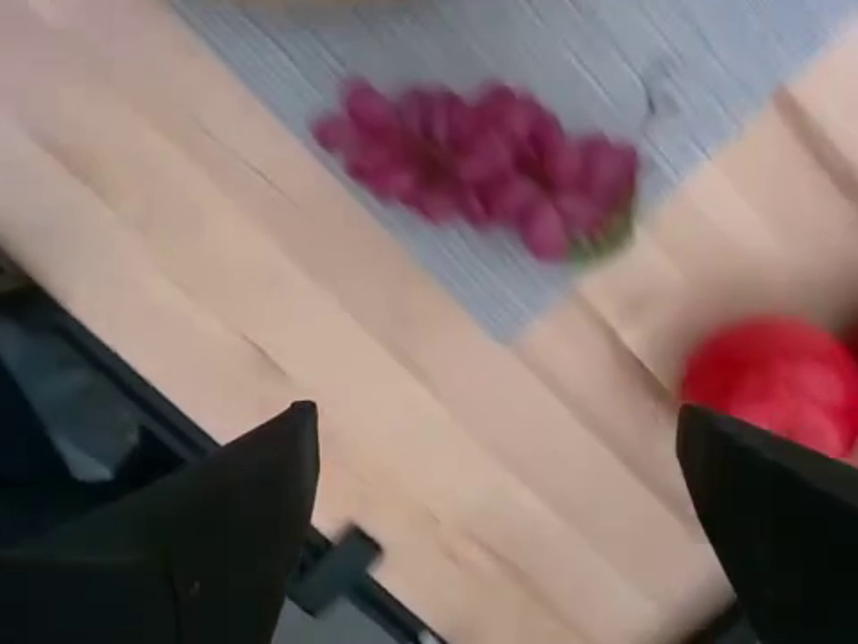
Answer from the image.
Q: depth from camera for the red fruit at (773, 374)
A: Roughly 9.8 in from the viewpoint.
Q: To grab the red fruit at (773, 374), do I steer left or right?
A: Hmm, right.
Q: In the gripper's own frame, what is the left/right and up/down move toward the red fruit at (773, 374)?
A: It's 5.0 in to the right and 2.0 in down in the gripper's frame.
